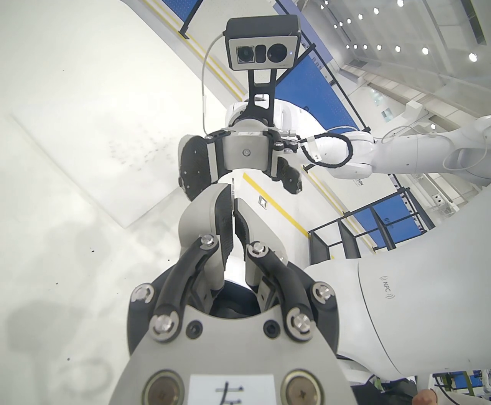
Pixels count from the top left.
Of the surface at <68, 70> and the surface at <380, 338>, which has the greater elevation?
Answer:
The surface at <380, 338> is higher.
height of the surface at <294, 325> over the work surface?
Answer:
Its height is 22.1 cm.
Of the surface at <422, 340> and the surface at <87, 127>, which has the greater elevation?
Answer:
The surface at <422, 340> is higher.
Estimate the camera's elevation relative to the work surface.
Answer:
The camera is at 26.0 cm.
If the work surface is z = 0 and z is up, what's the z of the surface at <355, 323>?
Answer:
Its height is 14.9 cm.
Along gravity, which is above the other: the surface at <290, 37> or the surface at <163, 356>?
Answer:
The surface at <290, 37> is higher.
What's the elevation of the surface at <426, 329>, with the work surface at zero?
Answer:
It's 24.3 cm up.
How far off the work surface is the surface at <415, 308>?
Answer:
It's 24.0 cm up.
